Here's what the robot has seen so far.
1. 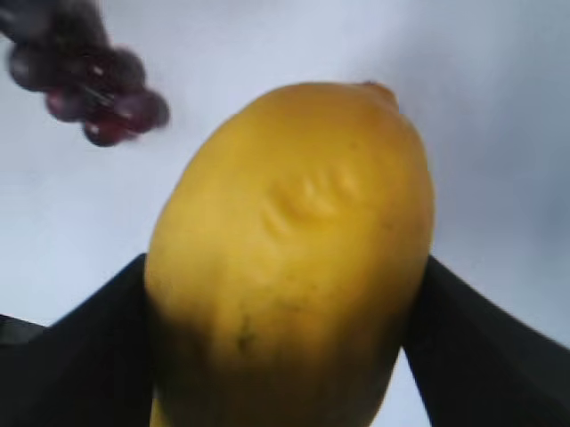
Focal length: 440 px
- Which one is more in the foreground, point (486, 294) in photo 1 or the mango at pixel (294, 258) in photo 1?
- The mango at pixel (294, 258) in photo 1
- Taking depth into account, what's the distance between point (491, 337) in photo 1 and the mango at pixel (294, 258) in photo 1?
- 37 mm
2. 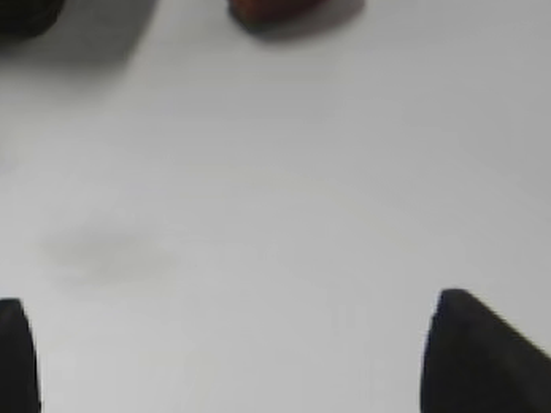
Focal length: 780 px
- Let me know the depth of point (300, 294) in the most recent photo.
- 371 mm
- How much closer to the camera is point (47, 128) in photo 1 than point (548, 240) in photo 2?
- 180 mm
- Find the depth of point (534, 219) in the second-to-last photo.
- 186 mm
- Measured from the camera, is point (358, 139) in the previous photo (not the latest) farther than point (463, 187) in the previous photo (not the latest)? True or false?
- False
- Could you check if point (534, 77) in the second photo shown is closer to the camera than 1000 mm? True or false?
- True
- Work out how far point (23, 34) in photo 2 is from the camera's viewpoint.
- 449 mm
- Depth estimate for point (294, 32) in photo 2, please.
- 466 mm
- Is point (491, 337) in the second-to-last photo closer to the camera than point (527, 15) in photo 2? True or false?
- True
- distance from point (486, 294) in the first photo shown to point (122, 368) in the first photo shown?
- 175 mm
